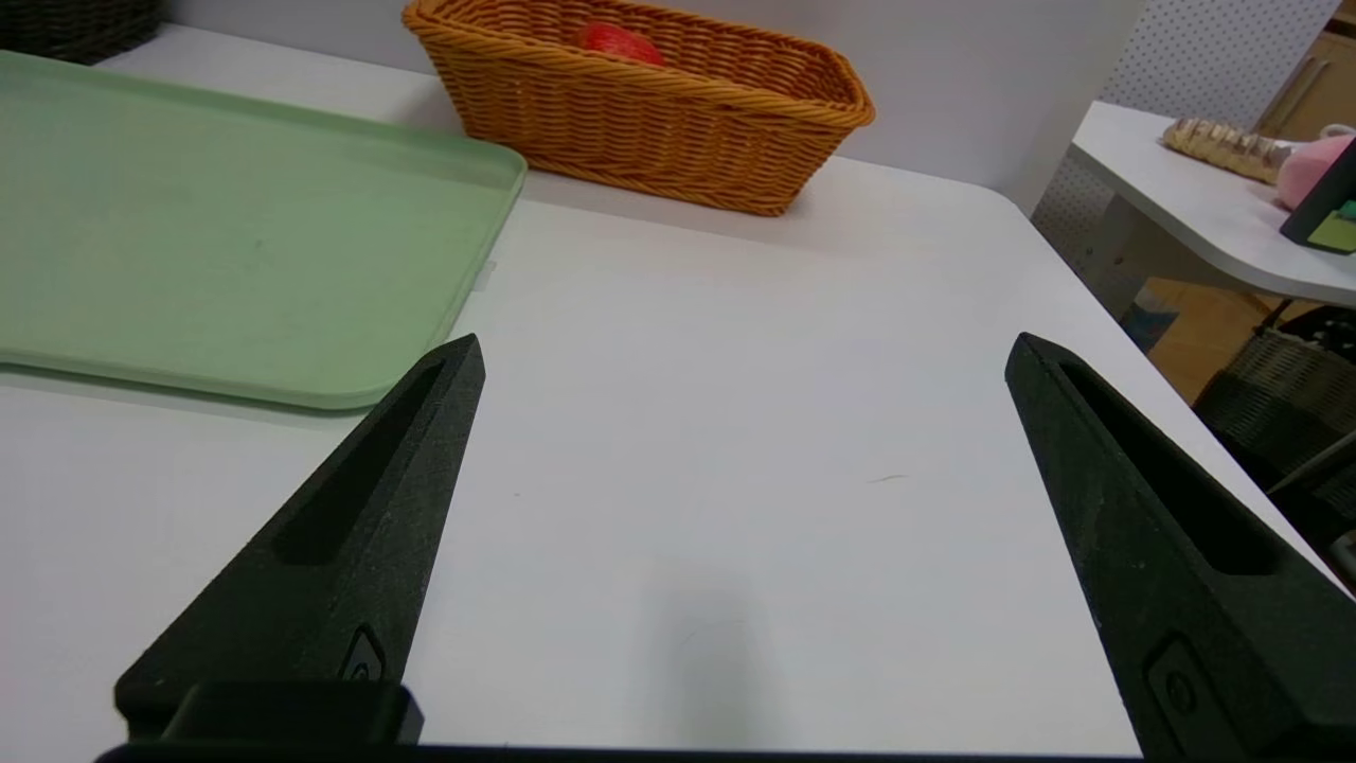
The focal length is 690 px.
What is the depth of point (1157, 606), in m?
0.077
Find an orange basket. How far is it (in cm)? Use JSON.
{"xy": [713, 128], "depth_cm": 42.0}
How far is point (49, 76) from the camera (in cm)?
42.0
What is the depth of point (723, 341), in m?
0.346
